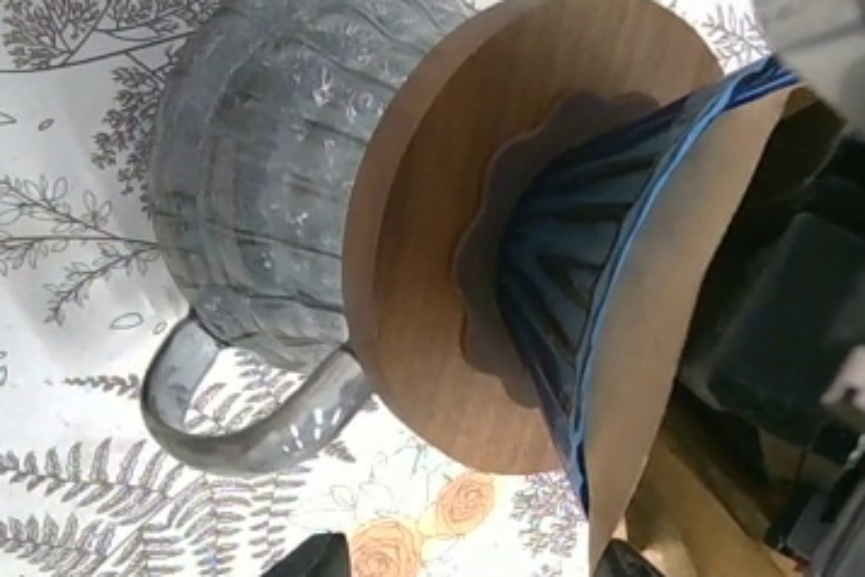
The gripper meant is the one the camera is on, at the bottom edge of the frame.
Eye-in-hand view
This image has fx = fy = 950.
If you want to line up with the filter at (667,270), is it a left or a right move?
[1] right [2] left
[1]
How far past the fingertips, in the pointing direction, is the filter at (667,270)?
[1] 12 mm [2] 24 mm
[1]
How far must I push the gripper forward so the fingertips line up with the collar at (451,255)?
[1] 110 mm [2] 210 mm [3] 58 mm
[3]
